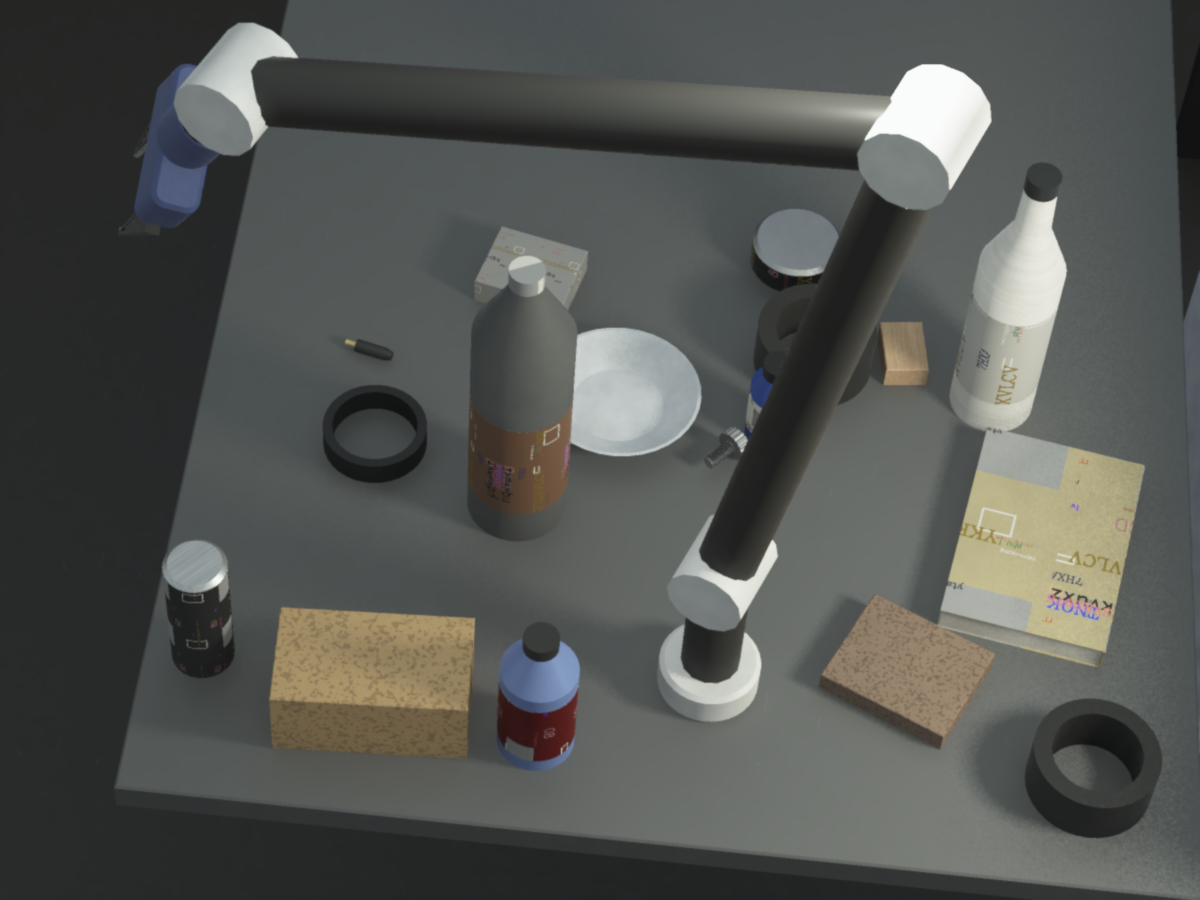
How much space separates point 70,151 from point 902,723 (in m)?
1.875

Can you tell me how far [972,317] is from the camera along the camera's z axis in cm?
268.0

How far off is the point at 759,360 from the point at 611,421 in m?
0.149

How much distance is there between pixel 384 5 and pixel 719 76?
13.68 inches

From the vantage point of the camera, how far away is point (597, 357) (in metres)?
2.783

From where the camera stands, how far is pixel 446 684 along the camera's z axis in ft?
8.135

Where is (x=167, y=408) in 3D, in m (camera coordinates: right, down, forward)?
(-0.539, -0.052, 3.781)

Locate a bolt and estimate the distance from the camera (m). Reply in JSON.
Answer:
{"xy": [728, 447], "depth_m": 2.716}

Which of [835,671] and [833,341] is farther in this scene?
[835,671]

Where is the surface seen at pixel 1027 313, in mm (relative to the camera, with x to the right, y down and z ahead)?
(371, -118, 2634)

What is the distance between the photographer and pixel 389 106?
6.919 feet

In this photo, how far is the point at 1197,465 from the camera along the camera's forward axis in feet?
10.996

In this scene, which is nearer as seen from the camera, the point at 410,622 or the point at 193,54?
the point at 410,622

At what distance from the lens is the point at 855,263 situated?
2077mm

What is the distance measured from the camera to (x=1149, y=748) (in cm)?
250.7

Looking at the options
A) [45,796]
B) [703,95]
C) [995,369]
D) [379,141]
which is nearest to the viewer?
[703,95]

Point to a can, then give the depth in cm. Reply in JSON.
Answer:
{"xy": [199, 608], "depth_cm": 247.4}

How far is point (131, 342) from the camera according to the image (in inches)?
151.32

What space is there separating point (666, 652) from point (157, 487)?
130.0 centimetres
